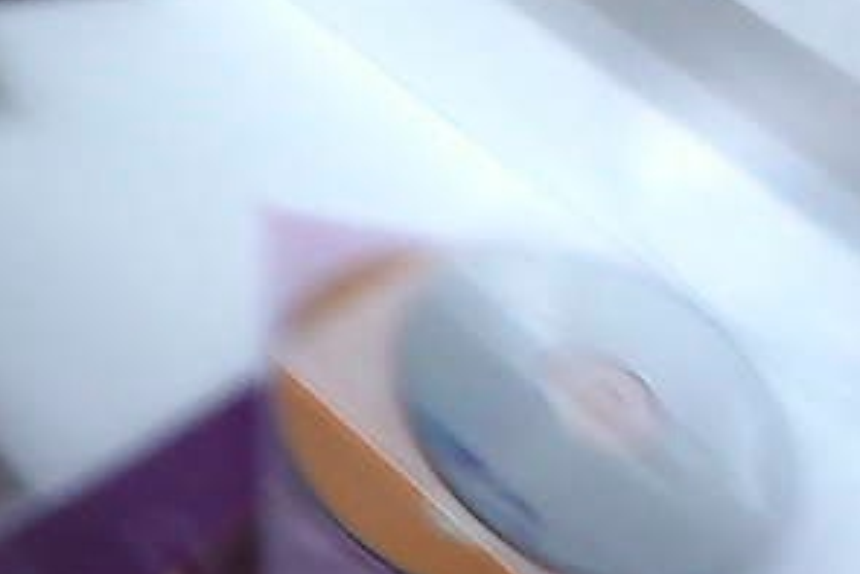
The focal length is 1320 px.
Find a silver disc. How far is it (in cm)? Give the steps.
Position in the image: (596, 418)
Endpoints: (406, 325), (782, 513)
Size in pixels = sqrt((782 - 406)^2 + (513 - 325)^2) = 420 px
Real size ≈ 11.4 cm
Depth = focal length * real size / size in pixels = 1320 * 11.4 / 420 = 35.8 cm
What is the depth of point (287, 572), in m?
0.295
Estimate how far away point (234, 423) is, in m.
0.324
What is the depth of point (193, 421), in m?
0.322
